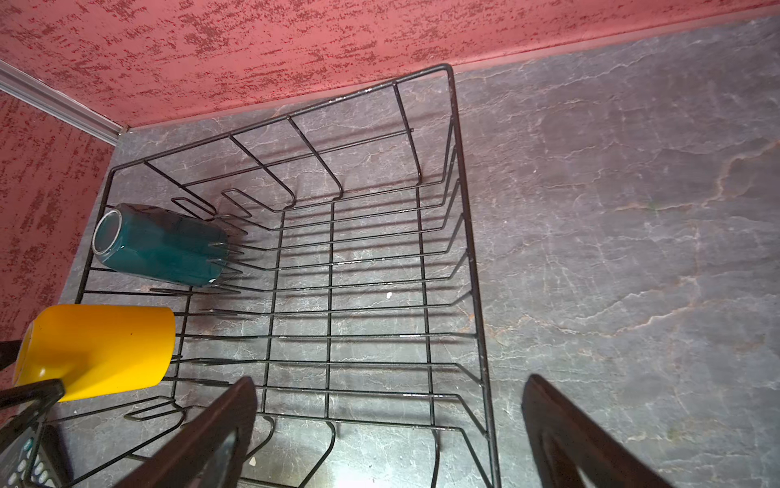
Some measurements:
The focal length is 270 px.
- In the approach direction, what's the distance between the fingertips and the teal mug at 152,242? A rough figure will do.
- 20 centimetres
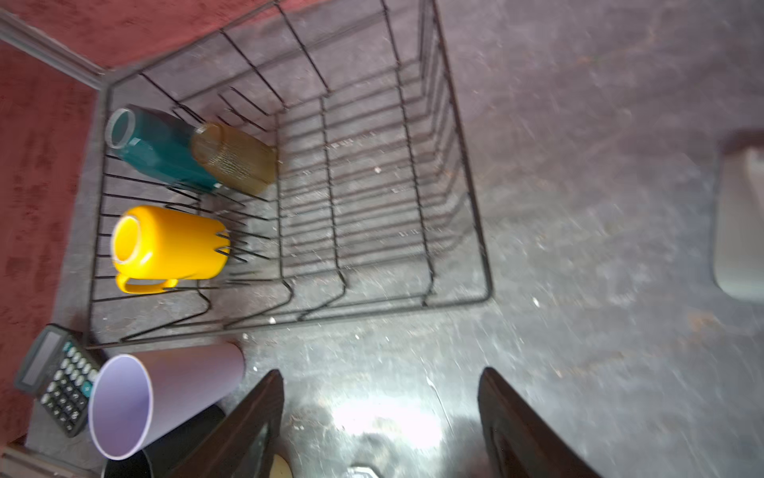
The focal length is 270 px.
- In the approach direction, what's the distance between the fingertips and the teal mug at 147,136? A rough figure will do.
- 26 centimetres
